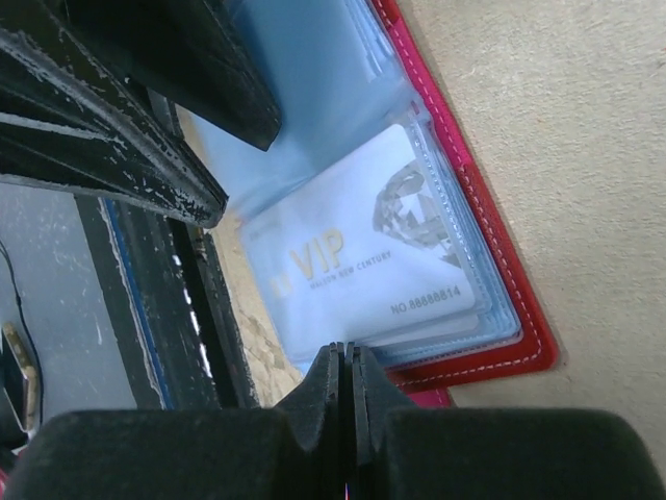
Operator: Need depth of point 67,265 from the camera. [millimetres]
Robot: 362
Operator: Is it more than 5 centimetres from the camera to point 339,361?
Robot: Yes.
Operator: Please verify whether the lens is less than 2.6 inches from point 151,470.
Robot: Yes.
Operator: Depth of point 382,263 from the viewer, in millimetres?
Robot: 137
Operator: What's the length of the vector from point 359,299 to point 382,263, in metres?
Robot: 0.016
